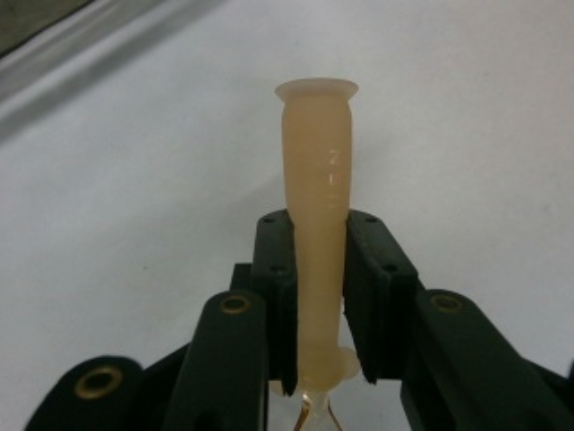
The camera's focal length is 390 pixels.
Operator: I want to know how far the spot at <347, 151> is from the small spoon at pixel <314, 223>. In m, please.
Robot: Straight line: 0.017 meters.
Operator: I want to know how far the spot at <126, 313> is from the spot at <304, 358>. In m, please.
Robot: Straight line: 0.071 meters.
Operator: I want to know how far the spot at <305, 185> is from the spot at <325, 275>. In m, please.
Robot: Straight line: 0.021 meters.
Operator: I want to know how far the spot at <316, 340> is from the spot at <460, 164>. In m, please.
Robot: Straight line: 0.095 meters.
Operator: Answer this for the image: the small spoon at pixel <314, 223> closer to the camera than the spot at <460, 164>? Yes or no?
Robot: Yes.
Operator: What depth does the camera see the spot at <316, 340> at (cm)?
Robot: Roughly 8.9 centimeters from the viewpoint.
